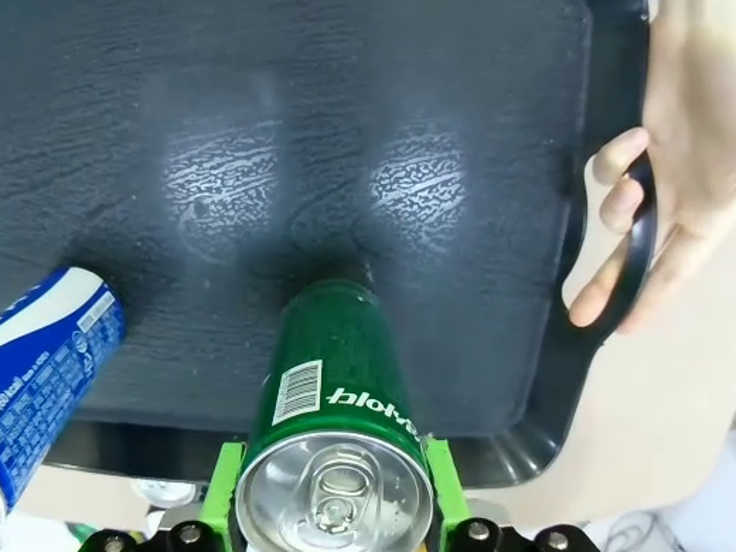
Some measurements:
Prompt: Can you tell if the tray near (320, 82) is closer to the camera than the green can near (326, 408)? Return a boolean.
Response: False

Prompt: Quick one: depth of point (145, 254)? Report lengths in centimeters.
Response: 27.9 cm

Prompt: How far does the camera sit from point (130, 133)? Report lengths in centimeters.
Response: 25.8 cm

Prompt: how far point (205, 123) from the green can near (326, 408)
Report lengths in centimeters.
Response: 19.7 cm

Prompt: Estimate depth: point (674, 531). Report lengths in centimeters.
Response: 172.5 cm

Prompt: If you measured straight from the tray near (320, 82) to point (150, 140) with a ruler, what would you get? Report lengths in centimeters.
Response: 9.8 cm

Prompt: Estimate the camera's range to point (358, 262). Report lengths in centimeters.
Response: 29.3 cm

